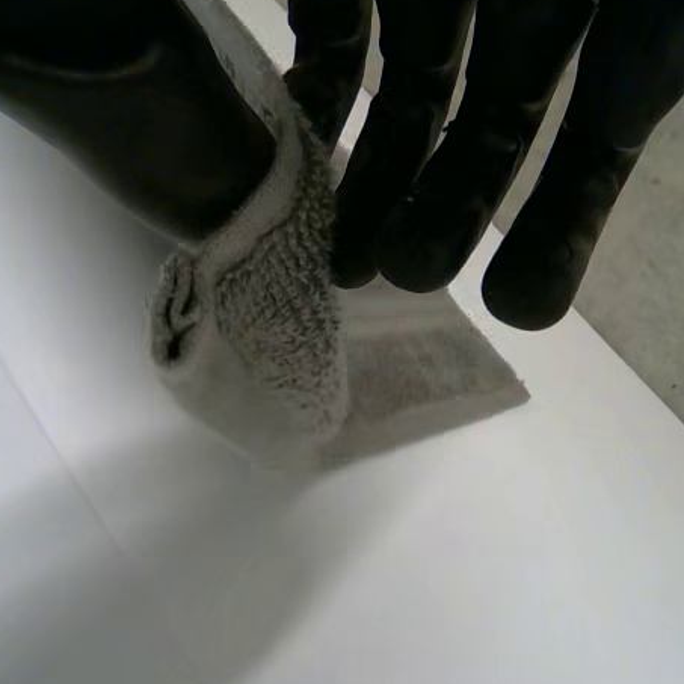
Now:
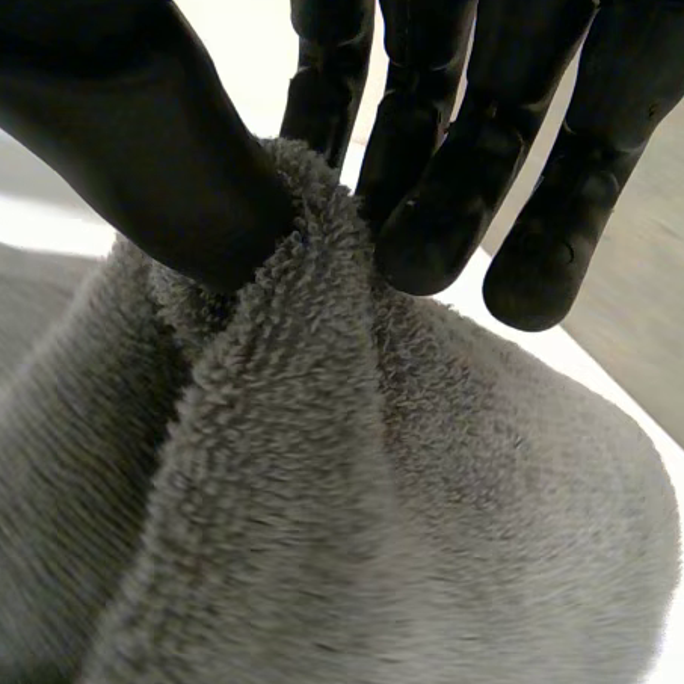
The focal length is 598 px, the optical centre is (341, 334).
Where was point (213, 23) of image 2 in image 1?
out of view
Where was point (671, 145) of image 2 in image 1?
out of view
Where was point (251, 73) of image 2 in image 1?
out of view
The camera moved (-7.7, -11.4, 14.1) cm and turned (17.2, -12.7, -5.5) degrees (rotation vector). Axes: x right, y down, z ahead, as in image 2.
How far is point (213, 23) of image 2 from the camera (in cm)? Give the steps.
Match in image 1: out of view, so can't triangulate
Depth ~ 64.6 cm
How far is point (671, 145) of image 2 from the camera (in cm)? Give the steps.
Match in image 1: out of view, so can't triangulate
Depth ~ 58.3 cm
